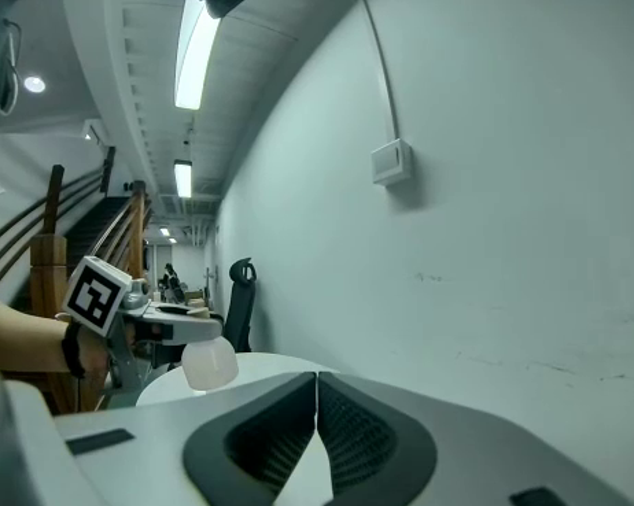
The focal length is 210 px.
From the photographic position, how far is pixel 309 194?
0.816 meters

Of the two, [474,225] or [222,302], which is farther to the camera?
[222,302]

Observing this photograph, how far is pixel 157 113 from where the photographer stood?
61.03 inches

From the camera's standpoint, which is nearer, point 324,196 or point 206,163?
point 324,196

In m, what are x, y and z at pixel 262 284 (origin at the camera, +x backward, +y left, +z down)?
(-1.315, 0.354, 0.202)

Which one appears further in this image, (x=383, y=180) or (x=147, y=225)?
(x=147, y=225)

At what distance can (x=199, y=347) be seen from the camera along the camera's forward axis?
0.232 metres

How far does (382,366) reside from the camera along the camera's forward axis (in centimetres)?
48.1

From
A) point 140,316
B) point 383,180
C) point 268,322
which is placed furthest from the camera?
point 268,322

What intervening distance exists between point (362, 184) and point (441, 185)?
0.760 feet

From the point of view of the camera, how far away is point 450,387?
322mm

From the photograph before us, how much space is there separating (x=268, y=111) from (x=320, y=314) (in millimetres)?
1445

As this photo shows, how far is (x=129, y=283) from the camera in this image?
203 millimetres

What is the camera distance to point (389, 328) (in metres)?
0.473

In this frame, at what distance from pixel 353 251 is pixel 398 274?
0.169 meters

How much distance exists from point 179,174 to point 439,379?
117.05 inches

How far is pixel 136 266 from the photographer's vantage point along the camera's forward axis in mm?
2306

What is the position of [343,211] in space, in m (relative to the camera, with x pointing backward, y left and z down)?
(-0.636, -0.082, -0.128)

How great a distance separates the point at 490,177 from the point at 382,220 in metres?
0.262

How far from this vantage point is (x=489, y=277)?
29.3 cm

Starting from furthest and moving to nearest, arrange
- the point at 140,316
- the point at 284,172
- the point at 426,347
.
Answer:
1. the point at 284,172
2. the point at 426,347
3. the point at 140,316

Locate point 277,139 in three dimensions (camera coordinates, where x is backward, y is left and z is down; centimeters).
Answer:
(-114.6, 22.8, -66.9)

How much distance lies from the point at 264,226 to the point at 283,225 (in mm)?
309
